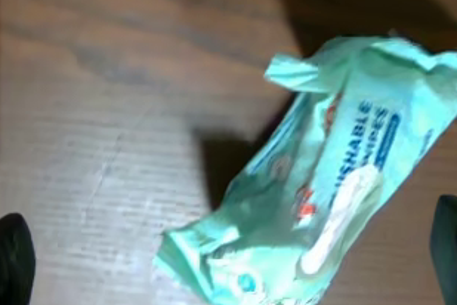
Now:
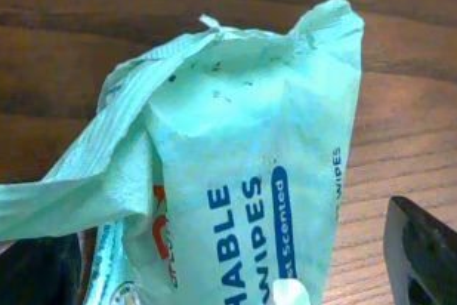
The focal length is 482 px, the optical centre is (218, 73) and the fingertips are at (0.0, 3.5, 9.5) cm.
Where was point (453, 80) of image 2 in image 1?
out of view
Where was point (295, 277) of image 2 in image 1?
[379, 171]
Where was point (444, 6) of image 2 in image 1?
out of view
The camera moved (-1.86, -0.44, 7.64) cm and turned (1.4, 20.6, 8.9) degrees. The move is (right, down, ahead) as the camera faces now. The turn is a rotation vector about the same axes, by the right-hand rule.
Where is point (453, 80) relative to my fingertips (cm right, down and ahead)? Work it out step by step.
Match in image 1: out of view, so can't triangulate
Depth ≈ 13.8 cm
Right of the camera = (x - centre x) * depth / focal length = (453 - 218) * 13.8 / 482 = 6.7 cm
Down from the camera = (y - centre y) * depth / focal length = (80 - 73) * 13.8 / 482 = 0.2 cm
Offset = (right, down, depth) - fingertips = (6.7, 0.2, 13.8) - (0.0, 3.5, 9.5) = (6.7, -3.3, 4.3) cm
Between the fingers? no
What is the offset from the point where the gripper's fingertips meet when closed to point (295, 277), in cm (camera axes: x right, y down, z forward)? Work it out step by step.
Match in image 1: (379, 171)
Lens distortion: small
With the camera's turn undone = (379, 171) rotated by (-1.4, -20.6, -8.9) degrees = (214, 166)
Parallax in y = 166 - 277 = -111 px
Pixels from centre = 166 - 73 = 93 px
Depth = (focal length * move down - pixels from centre * move ahead) / parallax = (482 * (-0.44) - 93 * 7.64) / (-111) = (-212.08 - 710.52) / (-111) = -922.6 / (-111) = 8.3 cm
Right of the camera = (x - centre x) * depth / focal length = (295 - 218) * 8.3 / 482 = 1.3 cm
Down from the camera = (y - centre y) * depth / focal length = (277 - 73) * 8.3 / 482 = 3.5 cm
Offset = (right, down, depth) - fingertips = (1.3, 3.5, 8.3) - (0.0, 3.5, 9.5) = (1.3, 0.0, -1.2) cm
Between the fingers? yes
